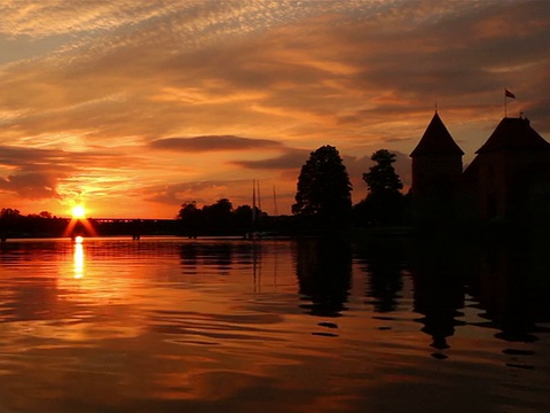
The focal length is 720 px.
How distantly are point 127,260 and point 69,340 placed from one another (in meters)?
30.2

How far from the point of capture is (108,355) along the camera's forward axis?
1048 centimetres

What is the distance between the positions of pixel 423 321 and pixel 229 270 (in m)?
17.9

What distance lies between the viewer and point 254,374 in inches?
354

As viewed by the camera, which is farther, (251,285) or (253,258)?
(253,258)

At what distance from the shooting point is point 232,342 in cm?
1155

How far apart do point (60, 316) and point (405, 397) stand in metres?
9.44

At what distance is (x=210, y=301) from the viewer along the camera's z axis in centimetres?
1795

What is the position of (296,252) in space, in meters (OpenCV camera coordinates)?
(1.43, 3.13, 48.70)

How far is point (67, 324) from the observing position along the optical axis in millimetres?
13837

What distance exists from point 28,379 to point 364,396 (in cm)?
408

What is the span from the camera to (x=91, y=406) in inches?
294

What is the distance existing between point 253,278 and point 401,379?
17.3m

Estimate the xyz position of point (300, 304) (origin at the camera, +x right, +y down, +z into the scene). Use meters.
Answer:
(0.61, 2.31, 17.07)

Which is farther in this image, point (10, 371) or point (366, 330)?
point (366, 330)

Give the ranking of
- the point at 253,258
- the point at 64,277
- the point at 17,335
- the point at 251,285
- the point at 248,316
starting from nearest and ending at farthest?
1. the point at 17,335
2. the point at 248,316
3. the point at 251,285
4. the point at 64,277
5. the point at 253,258

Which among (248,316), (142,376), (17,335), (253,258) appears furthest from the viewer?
(253,258)

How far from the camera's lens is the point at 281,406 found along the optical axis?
7441 mm

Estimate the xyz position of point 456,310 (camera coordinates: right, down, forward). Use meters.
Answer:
(3.88, 2.22, 15.40)

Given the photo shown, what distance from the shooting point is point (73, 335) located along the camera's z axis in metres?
12.4

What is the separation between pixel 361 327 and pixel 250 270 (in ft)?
58.1

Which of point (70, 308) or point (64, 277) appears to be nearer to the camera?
point (70, 308)

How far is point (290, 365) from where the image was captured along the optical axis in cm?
960
